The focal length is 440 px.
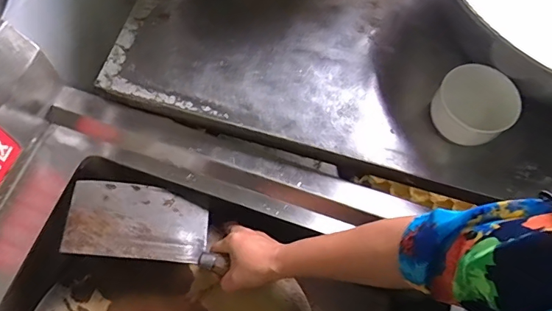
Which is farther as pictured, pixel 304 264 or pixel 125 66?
pixel 125 66

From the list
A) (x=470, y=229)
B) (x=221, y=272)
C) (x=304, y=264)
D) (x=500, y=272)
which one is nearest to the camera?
(x=500, y=272)

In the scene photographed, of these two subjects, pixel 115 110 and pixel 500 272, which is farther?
pixel 115 110

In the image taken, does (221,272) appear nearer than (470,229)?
No

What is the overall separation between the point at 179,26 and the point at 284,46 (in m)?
0.15

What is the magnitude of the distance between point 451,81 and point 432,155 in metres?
0.10

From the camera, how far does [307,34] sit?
2.119 feet

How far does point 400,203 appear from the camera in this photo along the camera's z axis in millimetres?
578

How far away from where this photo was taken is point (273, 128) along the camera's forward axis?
1.909 ft

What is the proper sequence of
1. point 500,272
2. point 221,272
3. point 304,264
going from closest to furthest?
point 500,272 < point 304,264 < point 221,272

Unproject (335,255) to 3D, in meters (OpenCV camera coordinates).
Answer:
(0.066, 0.111, 0.493)

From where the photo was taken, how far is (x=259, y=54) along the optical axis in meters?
0.63

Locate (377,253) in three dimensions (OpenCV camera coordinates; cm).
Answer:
(10.7, 10.3, 46.7)

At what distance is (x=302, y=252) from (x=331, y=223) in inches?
3.34

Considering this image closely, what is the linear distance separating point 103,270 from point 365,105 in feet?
1.36

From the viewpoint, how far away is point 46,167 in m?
0.61

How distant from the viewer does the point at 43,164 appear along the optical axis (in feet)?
2.01

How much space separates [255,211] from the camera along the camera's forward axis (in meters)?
0.59

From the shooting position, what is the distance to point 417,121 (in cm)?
60.5

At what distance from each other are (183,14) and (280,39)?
0.482 ft

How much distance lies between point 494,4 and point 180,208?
2.103ft

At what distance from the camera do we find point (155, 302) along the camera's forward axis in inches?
23.14

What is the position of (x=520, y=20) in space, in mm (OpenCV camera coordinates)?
(421, -232, 763)
